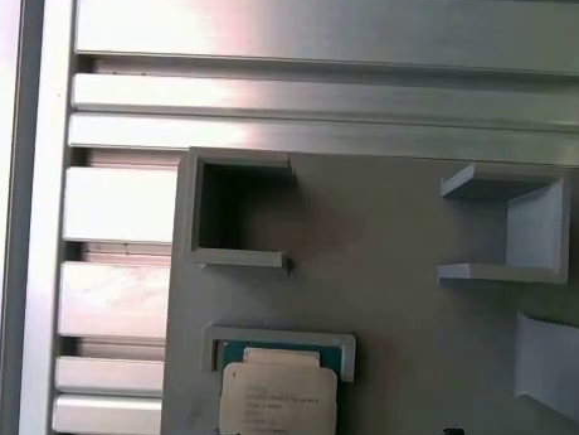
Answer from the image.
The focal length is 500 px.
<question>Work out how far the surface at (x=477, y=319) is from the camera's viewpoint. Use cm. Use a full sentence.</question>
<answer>The depth of the surface at (x=477, y=319) is 19.6 cm.</answer>
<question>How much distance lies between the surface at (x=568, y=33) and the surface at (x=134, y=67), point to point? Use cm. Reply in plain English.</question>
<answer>Straight-line distance, the surface at (x=568, y=33) to the surface at (x=134, y=67): 18.7 cm.</answer>
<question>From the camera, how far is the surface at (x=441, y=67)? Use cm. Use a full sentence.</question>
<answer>Along the camera's viewing axis, the surface at (x=441, y=67) is 21.4 cm out.</answer>
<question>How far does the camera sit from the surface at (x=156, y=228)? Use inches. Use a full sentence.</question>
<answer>The depth of the surface at (x=156, y=228) is 8.4 in.</answer>
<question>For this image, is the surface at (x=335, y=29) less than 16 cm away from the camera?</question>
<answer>no</answer>
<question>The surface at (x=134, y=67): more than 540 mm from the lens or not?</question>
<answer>no</answer>
